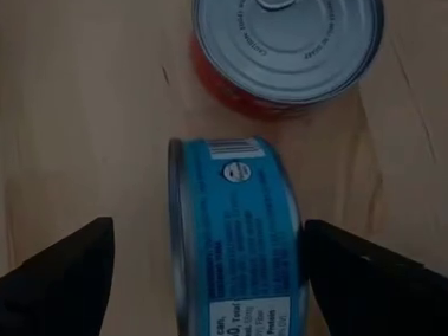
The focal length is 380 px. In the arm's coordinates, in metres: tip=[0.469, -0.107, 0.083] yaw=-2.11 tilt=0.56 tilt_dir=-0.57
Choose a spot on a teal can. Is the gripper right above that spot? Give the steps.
Teal can: at (239, 253)
Spot straight below the gripper: (215, 239)
Gap right in the picture ≈ 0.006 m
Gap up in the picture ≈ -0.004 m
Picture right, in the arm's axes = (cos(yaw), sin(yaw)) = (cos(-2.11), sin(-2.11)) = (-0.513, -0.858)
Picture up, in the arm's axes = (-sin(yaw), cos(yaw)) = (0.858, -0.513)
Move = gap right × picture right + gap up × picture up = 0.006 × (-0.513, -0.858) + (-0.004) × (0.858, -0.513) = (-0.007, -0.003) m
Target = tip + move = (0.469, -0.107) + (-0.007, -0.003) = (0.462, -0.110) m
Distance to move = √((-0.007)² + (-0.003)²) = 0.008 m
Lined up (within 0.02 m)? 0.008 < 0.02, so yes
